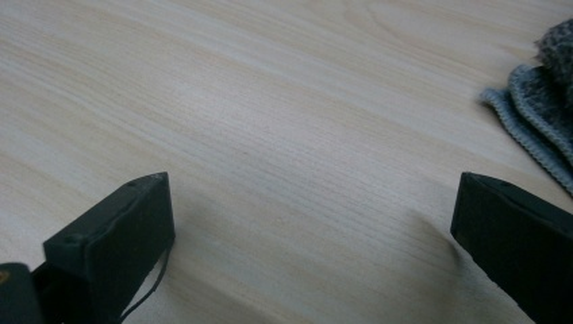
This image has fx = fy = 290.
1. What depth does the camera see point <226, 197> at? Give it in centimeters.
It's roughly 10.6 centimeters from the lens.
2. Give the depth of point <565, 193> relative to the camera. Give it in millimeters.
Depth: 108 millimeters.
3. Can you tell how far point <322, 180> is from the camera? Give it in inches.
About 4.3 inches from the camera.
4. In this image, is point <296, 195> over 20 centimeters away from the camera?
nope
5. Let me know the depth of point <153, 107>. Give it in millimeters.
About 124 millimeters from the camera.
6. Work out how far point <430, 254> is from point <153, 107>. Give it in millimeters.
Around 120 millimeters.
